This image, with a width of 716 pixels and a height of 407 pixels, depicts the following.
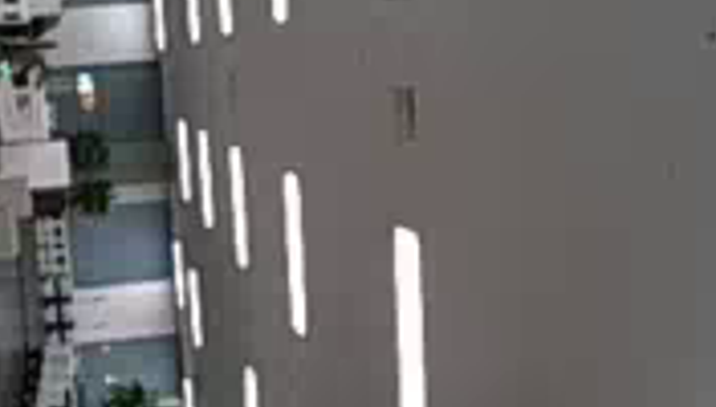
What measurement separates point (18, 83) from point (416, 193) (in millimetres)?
5863

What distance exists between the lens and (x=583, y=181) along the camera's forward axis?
299.2 centimetres

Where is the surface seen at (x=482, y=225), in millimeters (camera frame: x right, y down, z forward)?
(479, 89, 3728)

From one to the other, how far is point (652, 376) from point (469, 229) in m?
1.222

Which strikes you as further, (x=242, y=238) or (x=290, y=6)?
(x=242, y=238)

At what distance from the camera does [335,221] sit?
5.689m

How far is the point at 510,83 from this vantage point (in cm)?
336.8

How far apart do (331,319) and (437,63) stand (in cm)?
247.7

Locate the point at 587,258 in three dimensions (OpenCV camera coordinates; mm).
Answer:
(711, 174, 3004)

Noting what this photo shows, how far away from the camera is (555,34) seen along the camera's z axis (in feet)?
10.025

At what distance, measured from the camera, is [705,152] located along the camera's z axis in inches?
96.18

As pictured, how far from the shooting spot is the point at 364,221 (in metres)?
5.155

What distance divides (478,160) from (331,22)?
201.9 centimetres

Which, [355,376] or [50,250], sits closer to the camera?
[355,376]

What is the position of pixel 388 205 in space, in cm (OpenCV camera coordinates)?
(13.7, 0.9, 473.9)

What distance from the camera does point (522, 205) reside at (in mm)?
3395

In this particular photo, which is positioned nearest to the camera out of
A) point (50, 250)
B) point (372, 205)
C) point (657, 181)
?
point (657, 181)

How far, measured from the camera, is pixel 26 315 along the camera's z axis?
36.762ft

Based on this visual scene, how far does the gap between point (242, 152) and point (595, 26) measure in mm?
5802

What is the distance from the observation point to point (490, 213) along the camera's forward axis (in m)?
3.639

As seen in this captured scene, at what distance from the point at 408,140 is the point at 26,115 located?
577.8 cm

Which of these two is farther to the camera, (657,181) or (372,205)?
(372,205)

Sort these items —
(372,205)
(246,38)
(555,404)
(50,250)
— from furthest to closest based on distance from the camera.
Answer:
(50,250) → (246,38) → (372,205) → (555,404)
